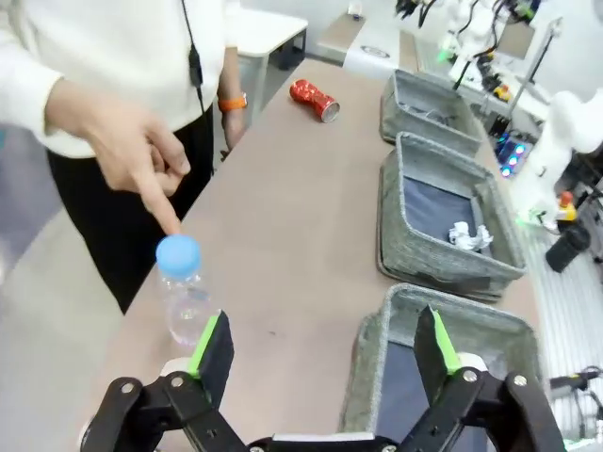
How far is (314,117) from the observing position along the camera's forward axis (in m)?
0.73

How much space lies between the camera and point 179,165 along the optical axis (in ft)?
1.18

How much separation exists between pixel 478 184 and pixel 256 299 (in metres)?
0.50

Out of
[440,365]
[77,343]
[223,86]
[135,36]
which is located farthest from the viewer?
[77,343]

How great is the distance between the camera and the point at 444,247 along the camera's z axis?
410 mm

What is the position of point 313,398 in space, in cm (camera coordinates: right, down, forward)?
(0.8, 18.1, 34.0)

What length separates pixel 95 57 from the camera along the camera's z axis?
32.5 cm

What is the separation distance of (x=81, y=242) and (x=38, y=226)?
329 millimetres

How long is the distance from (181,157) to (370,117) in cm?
56.1

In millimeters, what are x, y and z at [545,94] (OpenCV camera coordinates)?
(1875, -1069, 2051)

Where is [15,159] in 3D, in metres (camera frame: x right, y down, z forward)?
(-1.967, -0.486, 1.672)

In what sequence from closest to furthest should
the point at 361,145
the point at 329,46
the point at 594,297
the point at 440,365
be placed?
the point at 440,365, the point at 361,145, the point at 594,297, the point at 329,46

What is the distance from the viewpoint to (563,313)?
681mm

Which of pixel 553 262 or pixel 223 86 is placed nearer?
pixel 223 86

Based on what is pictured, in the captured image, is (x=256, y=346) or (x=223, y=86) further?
(x=223, y=86)

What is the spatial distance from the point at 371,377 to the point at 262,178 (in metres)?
0.37

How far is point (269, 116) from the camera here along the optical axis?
0.70m

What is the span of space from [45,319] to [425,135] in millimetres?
1547

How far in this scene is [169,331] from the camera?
1.170ft

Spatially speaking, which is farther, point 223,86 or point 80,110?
point 223,86

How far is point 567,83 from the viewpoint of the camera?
261.3cm

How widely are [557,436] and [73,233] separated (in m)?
1.84

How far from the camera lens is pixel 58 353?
104.6 centimetres
